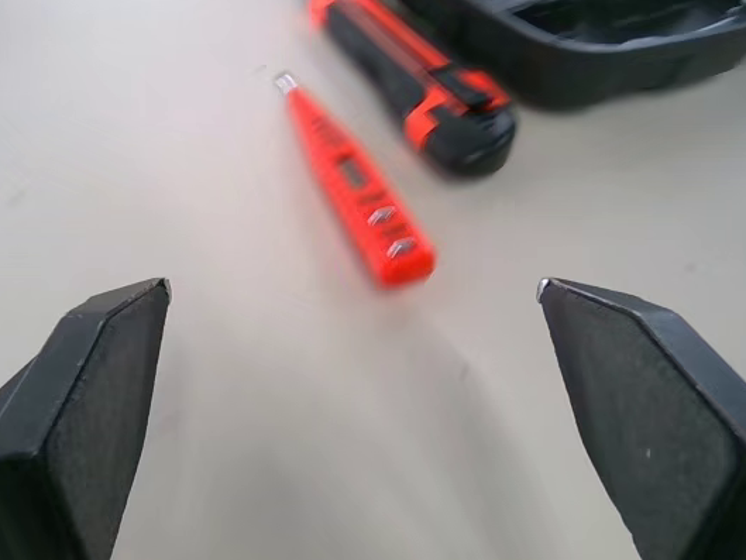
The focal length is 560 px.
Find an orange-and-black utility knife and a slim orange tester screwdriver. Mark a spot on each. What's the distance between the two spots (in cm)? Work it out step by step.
Orange-and-black utility knife: pixel (457, 119), depth: about 17.7 cm
Slim orange tester screwdriver: pixel (398, 253), depth: about 14.3 cm
Gap across the image: about 5.0 cm
Depth gap = 17.7 - 14.3 = 3.4 cm
Total distance = sqrt(gap across the image^2 + depth gap^2) = sqrt(5.0^2 + 3.4^2) = 6.0 cm
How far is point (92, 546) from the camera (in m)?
0.07
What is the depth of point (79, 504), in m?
0.06
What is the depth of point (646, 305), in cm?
7.7
